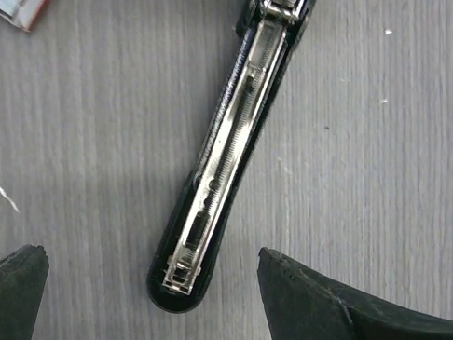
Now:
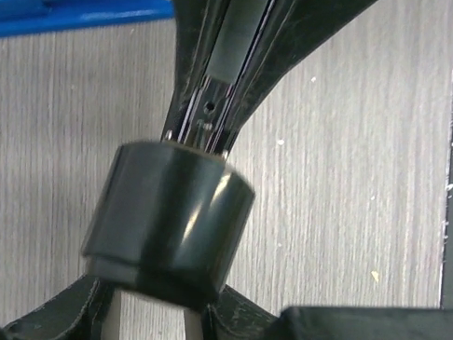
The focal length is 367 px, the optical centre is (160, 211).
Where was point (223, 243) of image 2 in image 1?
moved
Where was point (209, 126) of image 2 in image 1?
out of view
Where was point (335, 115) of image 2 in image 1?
out of view
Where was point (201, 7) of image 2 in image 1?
moved
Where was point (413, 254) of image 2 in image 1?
out of view
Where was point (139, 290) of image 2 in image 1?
moved
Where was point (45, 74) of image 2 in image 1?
out of view
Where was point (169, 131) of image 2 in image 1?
moved
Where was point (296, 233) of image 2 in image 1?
out of view
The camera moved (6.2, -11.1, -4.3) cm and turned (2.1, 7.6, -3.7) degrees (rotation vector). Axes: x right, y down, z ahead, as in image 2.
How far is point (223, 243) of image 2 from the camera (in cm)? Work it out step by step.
Same point in image 1: it moved, so can't triangulate
Depth ≈ 8.7 cm
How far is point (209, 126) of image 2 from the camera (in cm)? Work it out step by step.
Same point in image 1: out of view, so can't triangulate
Depth ≈ 9.9 cm
